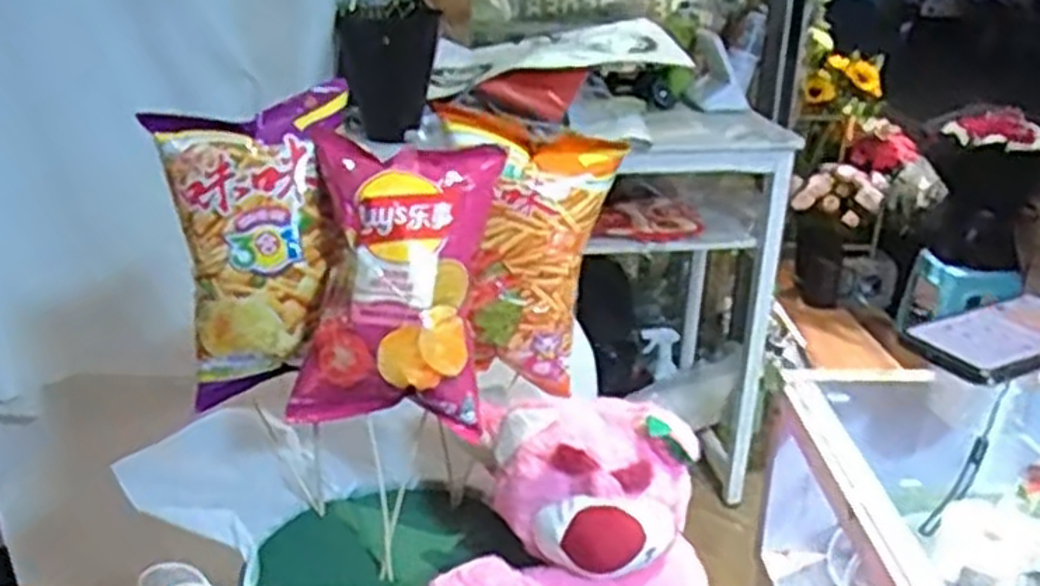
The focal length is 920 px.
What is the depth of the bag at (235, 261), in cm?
63.8
